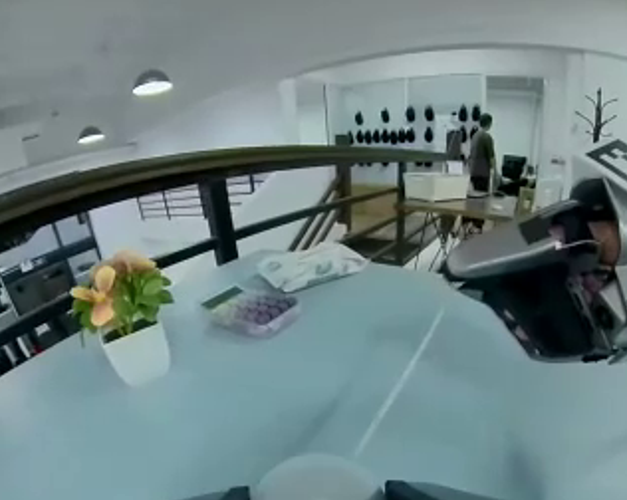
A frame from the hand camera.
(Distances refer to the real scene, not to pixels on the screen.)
the spot at pixel (x=167, y=308)–the spot at pixel (x=197, y=366) distance: 20.1cm
the spot at pixel (x=167, y=308) distance from viewpoint: 48.3cm
the spot at pixel (x=256, y=193) vs the spot at pixel (x=197, y=366) closest: the spot at pixel (x=197, y=366)
sensor-to-spot at pixel (x=191, y=465) distance: 18.9cm
the spot at pixel (x=193, y=306)-the spot at pixel (x=360, y=459) closer to camera: the spot at pixel (x=360, y=459)
sensor-to-spot at pixel (x=260, y=264) distance: 56.6cm
true distance the spot at pixel (x=260, y=264) to the spot at pixel (x=360, y=459): 42.2cm
